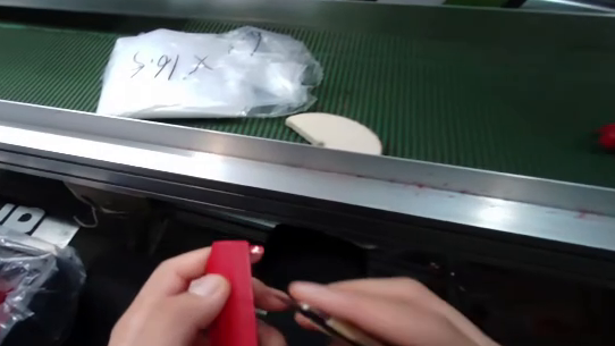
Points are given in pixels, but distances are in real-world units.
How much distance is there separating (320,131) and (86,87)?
27.5 cm

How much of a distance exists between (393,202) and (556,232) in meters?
0.123

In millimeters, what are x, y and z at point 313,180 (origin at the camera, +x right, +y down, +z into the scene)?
(4, 9, 338)

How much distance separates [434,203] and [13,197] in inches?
22.49

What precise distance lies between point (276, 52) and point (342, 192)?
0.750 ft

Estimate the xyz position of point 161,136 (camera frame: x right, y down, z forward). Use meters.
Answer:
(-0.135, -0.049, 0.329)

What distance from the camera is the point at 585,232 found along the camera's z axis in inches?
14.74

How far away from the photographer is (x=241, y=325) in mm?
151

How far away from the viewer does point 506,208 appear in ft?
1.187

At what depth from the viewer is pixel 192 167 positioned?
12.84 inches

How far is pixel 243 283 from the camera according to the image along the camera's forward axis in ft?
0.520

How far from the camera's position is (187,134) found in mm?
331

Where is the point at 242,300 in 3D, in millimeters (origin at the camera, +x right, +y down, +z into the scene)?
(-27, 74, 155)

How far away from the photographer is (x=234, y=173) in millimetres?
329

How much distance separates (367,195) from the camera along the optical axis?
0.340 m

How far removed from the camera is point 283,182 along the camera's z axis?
1.086 feet
